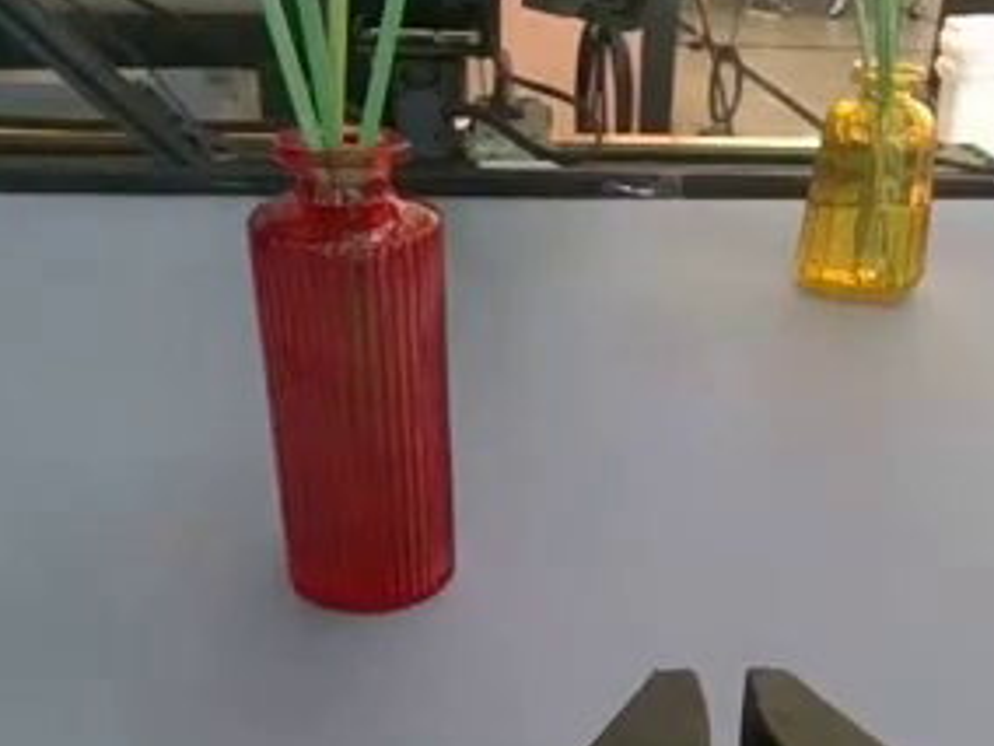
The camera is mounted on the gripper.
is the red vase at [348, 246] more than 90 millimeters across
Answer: nope
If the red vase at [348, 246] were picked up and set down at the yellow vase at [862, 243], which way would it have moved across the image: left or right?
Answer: right
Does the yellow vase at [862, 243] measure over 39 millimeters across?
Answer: yep
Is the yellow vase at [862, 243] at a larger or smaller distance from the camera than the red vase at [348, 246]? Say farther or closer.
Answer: farther
